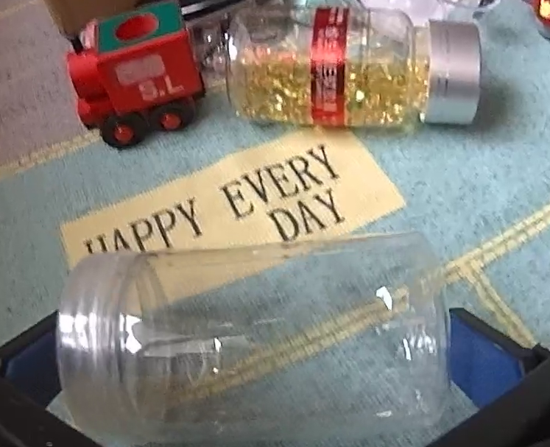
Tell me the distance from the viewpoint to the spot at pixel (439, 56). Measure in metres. About 0.178 meters
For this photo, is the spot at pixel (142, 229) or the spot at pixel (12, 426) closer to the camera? The spot at pixel (12, 426)
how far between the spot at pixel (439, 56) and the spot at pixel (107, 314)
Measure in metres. About 0.135 meters
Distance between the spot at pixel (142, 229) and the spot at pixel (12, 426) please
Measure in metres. About 0.129 meters
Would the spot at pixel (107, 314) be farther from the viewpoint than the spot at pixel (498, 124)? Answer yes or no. No
